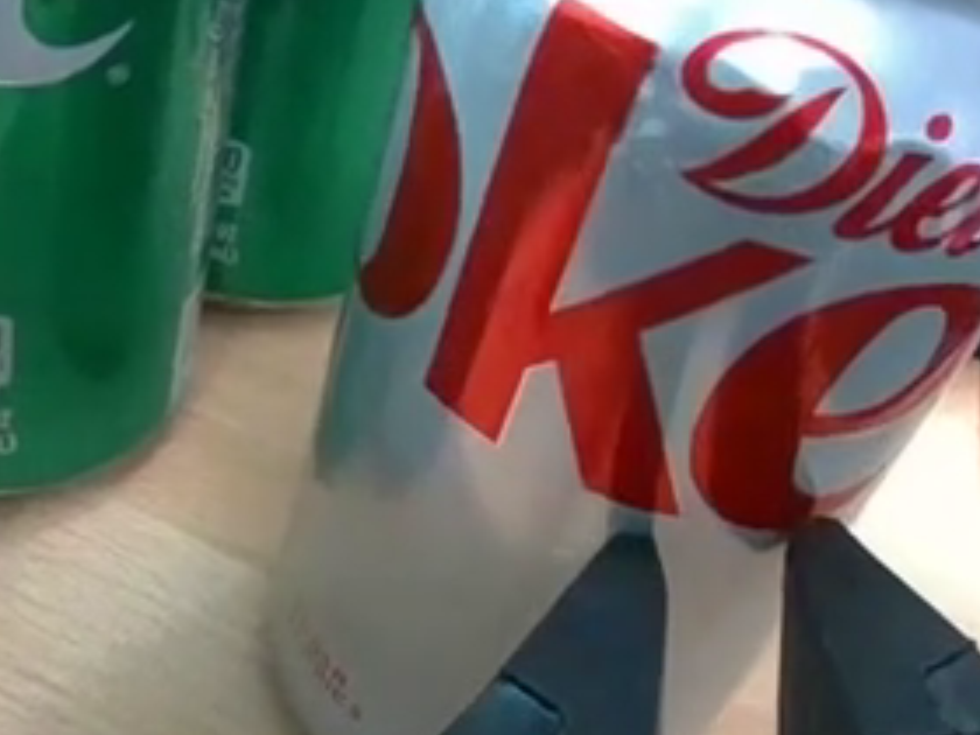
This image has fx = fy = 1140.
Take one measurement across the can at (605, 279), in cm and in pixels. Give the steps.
Actual size ≈ 5.9 cm
Edge pixels: (372, 221), (956, 367)
Size in pixels = √((956 − 372)² + (367 − 221)²) = 602 px
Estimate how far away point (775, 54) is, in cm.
8.7
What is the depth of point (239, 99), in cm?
18.2
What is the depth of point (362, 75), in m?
0.19
